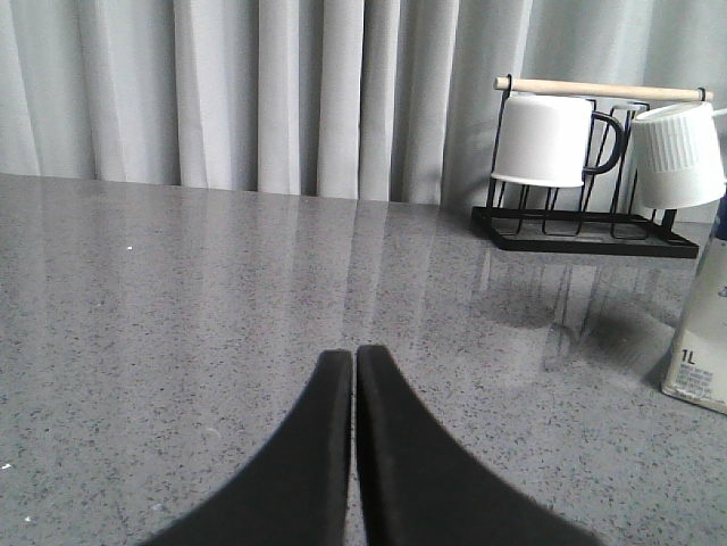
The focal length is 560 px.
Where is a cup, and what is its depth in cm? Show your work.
Position in the image: (543, 130)
Edges: (554, 187), (564, 97)
Apparent span = sqrt((564 - 554)^2 + (187 - 97)^2) = 91 px
Physical span ≈ 9.0 cm
Distance = focal length * physical span / apparent span = 560 * 9.0 / 91 = 55.4 cm
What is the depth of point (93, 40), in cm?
71.7
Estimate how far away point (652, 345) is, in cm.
42.5
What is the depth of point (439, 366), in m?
0.37
